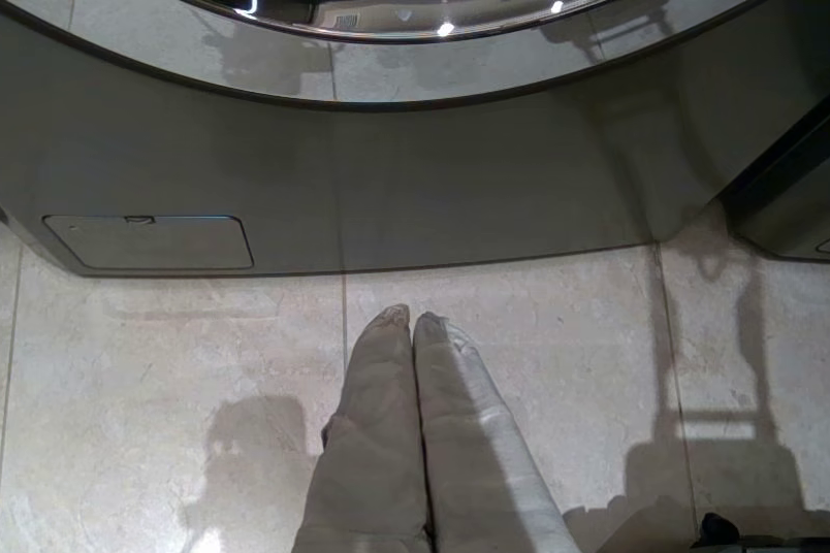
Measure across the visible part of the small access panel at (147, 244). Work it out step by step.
True size ≈ 16.4 cm
Edge pixels: (63, 244), (249, 246)
Size in the image = √((249 − 63)² + (246 − 244)²) = 186 px
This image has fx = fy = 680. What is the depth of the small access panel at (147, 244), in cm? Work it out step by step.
Distance = focal length × true size / size in the image = 680 × 16.4 / 186 = 60.0 cm
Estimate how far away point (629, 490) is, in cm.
65.7
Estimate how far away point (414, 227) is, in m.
0.596
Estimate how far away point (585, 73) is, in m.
0.402
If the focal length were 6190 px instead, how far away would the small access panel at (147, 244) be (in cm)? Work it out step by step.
Distance = focal length × true size / size in the image = 6190 × 16.4 / 186 = 545.8 cm
